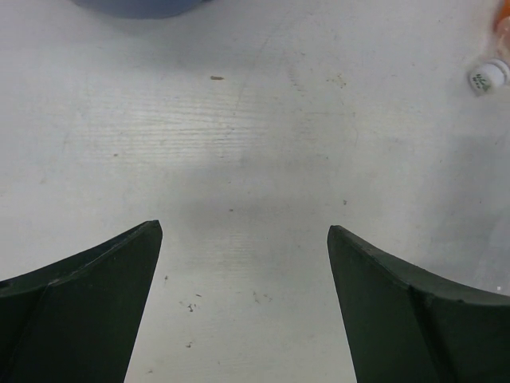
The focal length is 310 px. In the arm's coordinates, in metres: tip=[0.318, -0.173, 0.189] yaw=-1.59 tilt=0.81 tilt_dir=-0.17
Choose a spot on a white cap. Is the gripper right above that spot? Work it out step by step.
White cap: pixel (488, 76)
Going straight down, the gripper lands at: (224, 197)
Gap right in the image ≈ 0.262 m
Gap up in the image ≈ 0.124 m
Image right, in the arm's axes = (cos(yaw), sin(yaw)) = (cos(-1.59), sin(-1.59)) = (-0.019, -1.000)
Image up, in the arm's axes = (-sin(yaw), cos(yaw)) = (1.000, -0.019)
Move = gap right × image right + gap up × image up = 0.262 × (-0.019, -1.000) + 0.124 × (1.000, -0.019) = (0.119, -0.264) m
Goal = tip + move = (0.318, -0.173) + (0.119, -0.264) = (0.437, -0.437) m
Length of the move = √(0.119² + (-0.264)²) = 0.290 m
Lined up (within 0.02 m)? 0.290 ≥ 0.02, so no
